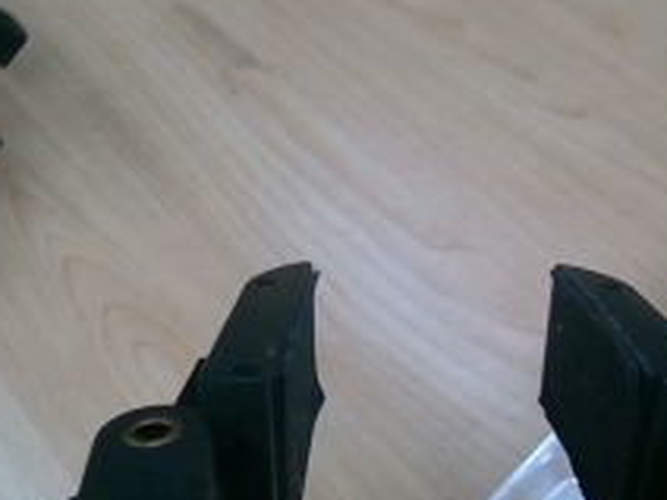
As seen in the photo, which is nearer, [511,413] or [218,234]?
[511,413]

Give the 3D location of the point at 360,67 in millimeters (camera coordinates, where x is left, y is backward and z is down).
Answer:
(-14, -341, -89)

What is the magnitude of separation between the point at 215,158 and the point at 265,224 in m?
0.043

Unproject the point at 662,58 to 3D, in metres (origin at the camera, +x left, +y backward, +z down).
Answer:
(-0.166, -0.342, -0.097)

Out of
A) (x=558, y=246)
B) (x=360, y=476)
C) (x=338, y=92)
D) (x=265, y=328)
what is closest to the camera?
(x=265, y=328)

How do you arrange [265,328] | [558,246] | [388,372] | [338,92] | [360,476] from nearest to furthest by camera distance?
[265,328]
[360,476]
[388,372]
[558,246]
[338,92]

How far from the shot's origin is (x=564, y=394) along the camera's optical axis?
9.5cm

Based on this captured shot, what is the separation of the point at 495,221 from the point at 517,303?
40 mm

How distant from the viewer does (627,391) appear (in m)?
0.075

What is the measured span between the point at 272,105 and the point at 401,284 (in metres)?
0.113

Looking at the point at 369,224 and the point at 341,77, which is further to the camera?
the point at 341,77

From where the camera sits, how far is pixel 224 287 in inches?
10.93

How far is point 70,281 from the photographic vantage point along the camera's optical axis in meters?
0.281

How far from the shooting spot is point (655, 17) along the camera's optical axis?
35.7cm

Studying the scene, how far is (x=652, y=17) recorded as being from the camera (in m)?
0.357

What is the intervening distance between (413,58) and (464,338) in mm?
153

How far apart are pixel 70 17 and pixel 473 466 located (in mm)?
297

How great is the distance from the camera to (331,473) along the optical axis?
0.236 m

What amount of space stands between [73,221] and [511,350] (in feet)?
0.621

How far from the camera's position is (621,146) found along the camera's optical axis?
12.31 inches

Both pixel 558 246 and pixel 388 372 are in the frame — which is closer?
pixel 388 372

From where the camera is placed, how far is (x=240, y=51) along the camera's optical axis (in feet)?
1.143

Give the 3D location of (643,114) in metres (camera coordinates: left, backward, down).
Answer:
(-0.148, -0.322, -0.064)
